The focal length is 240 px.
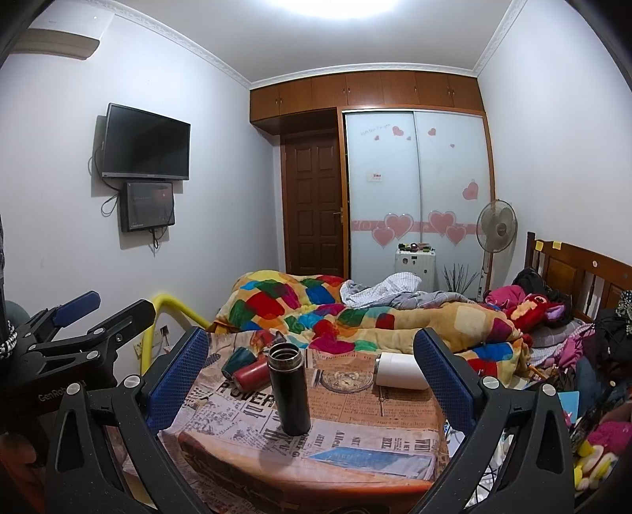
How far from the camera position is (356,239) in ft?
7.914

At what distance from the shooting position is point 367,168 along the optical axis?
7.325 ft

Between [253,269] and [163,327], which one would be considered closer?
[163,327]

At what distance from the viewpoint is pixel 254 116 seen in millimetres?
2406

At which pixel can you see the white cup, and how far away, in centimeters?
(399, 371), 48.5 centimeters

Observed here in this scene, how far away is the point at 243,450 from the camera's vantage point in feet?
1.199

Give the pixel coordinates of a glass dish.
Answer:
(346, 380)

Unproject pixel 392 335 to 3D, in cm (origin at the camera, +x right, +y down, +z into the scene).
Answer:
(32.4, 28.3, 86.9)

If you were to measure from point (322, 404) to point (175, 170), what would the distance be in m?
1.617

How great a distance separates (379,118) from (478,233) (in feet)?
4.783

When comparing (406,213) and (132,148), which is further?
(406,213)

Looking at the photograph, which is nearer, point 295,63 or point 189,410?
point 189,410

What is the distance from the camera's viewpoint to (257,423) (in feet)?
1.442

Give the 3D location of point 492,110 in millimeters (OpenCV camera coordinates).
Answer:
(1786, -1461, 1499)

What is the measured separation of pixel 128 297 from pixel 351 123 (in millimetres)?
2431

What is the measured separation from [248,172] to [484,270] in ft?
8.479

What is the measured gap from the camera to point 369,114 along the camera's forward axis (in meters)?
2.096

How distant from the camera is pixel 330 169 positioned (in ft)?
9.600

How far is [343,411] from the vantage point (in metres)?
0.463
